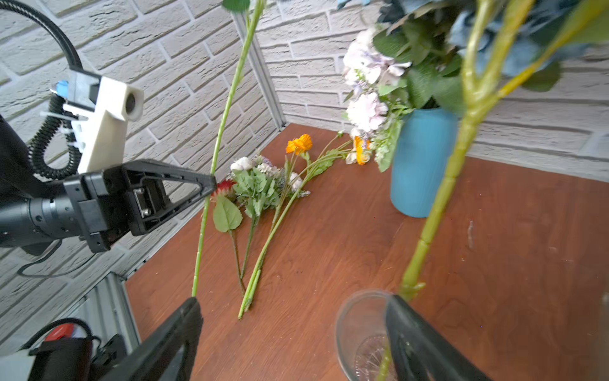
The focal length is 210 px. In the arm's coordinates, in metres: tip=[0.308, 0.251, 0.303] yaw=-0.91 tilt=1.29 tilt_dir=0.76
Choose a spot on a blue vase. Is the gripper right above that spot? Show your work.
Blue vase: at (428, 135)
Spot straight below the gripper: (334, 354)
Offset right in the image: about 0.163 m
Offset up in the image: about 0.221 m
Image right, in the arm's axes = (cos(yaw), sin(yaw)) = (cos(-0.91), sin(-0.91)) = (0.614, -0.790)
Image up, in the arm's axes = (-sin(yaw), cos(yaw)) = (0.790, 0.614)
Move = offset right * image right + offset up * image up = 0.163 * (0.614, -0.790) + 0.221 * (0.790, 0.614) = (0.275, 0.007) m
New position = tip + move = (0.308, 0.251) + (0.275, 0.007) = (0.583, 0.258) m
Length of the move = sqrt(0.275^2 + 0.007^2) = 0.275 m
Lined up (within 0.02 m)? 0.275 >= 0.02, so no
